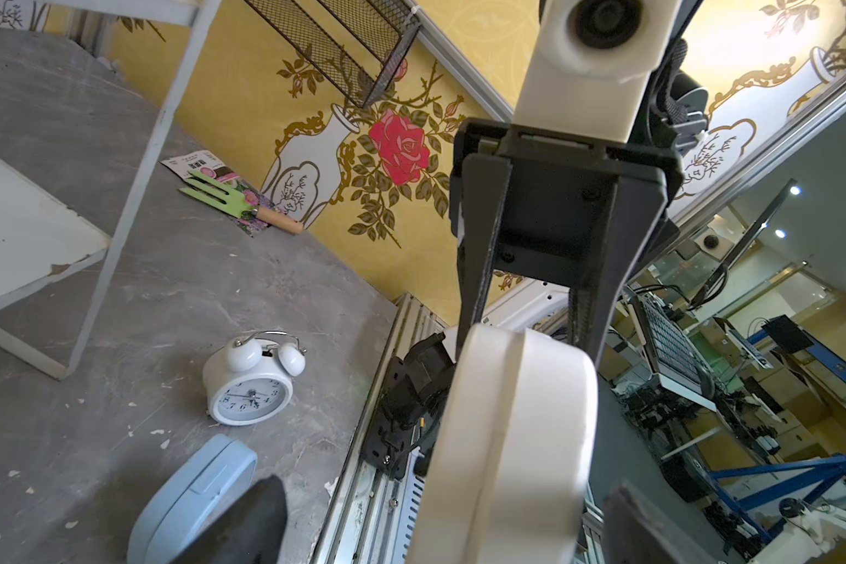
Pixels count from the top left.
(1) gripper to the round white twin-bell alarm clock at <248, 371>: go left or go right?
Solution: left
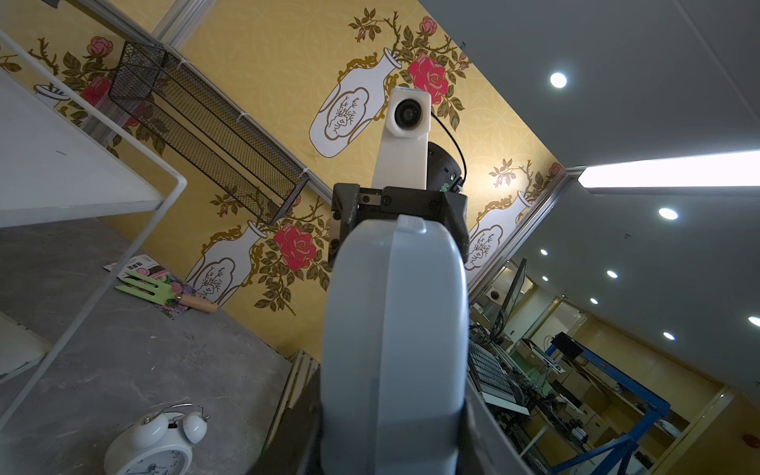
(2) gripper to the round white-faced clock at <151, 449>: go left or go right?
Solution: left
